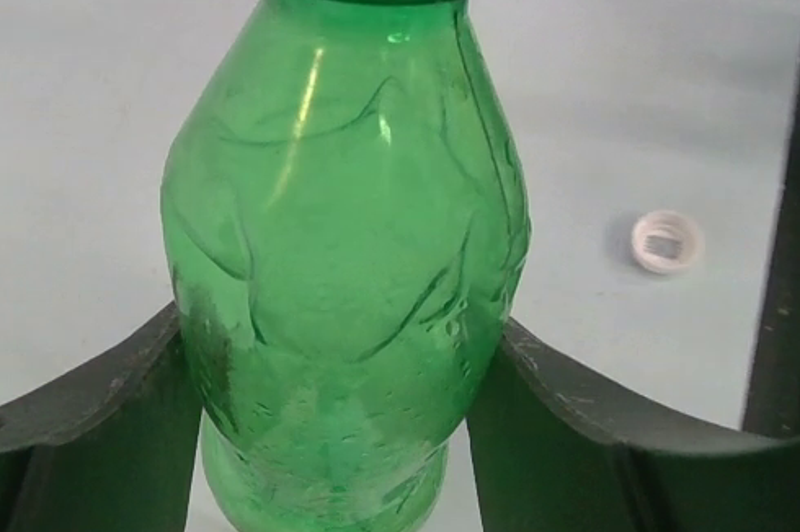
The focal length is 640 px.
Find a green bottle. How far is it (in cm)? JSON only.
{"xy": [345, 209], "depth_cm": 9.0}
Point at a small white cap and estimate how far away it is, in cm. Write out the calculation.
Position in the image: (668, 240)
Endpoints: (632, 242), (702, 242)
Apparent span = 702 - 632 = 70 px
True span ~ 3.3 cm
Depth = focal length * true span / apparent span = 640 * 3.3 / 70 = 30.2 cm
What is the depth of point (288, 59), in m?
0.09
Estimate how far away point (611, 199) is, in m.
0.33
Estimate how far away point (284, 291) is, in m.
0.10
